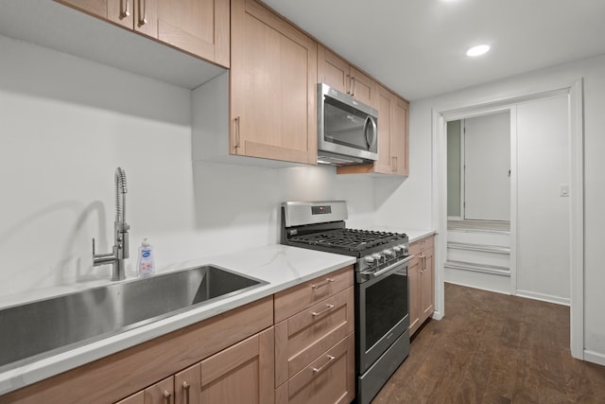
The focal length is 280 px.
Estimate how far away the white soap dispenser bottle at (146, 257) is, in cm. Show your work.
Endpoints: (145, 238), (145, 277)
True span ≈ 17.5 cm
Apparent span = 277 - 238 = 39 px
Distance from the camera = focal length * true span / apparent span = 280 * 17.5 / 39 = 125.6 cm
